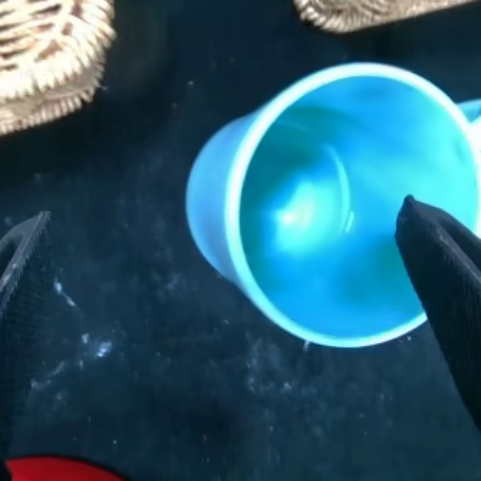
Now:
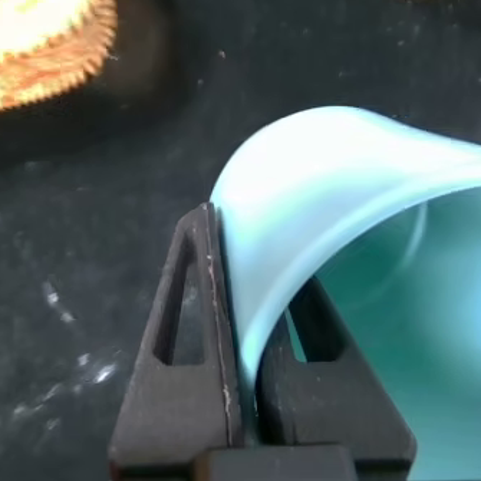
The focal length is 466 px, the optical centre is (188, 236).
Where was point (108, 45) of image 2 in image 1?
[99, 78]
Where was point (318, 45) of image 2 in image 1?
[267, 73]
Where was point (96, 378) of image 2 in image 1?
[97, 354]
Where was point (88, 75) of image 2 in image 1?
[83, 102]
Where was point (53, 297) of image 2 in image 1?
[59, 286]
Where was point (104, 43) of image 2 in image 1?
[96, 77]
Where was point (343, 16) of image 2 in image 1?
[286, 50]
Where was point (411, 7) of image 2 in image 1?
[338, 41]
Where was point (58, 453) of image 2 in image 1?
[66, 421]
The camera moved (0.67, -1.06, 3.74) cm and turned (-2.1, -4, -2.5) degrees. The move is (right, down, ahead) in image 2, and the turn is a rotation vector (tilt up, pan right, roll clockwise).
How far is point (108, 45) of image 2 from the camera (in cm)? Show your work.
In image 1: (99, 78)
Lens distortion: small
With the camera's turn undone = (99, 78) rotated by (2.1, 4, 2.5) degrees = (139, 57)
Shift in x = 139 - 108 = 31 px
Pixels from centre = 139 - 188 = -49 px
Depth = (focal length * move right - pixels from centre * move ahead) / shift = (466 * 0.67 - (-49) * 3.74) / 31 = (312.22 - (-183.26)) / 31 = 495.48 / 31 = 16.0 cm
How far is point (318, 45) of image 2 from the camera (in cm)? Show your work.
In image 1: (267, 73)
Lens distortion: small
With the camera's turn undone = (267, 73) rotated by (2.1, 4, 2.5) degrees = (310, 55)
Shift in y = 55 - 45 = 10 px
Pixels from centre = 55 - 236 = -181 px
Depth = (focal length * move down - pixels from centre * move ahead) / shift = (466 * (-1.06) - (-181) * 3.74) / 10 = (-493.96 - (-676.94)) / 10 = 182.98 / 10 = 18.3 cm
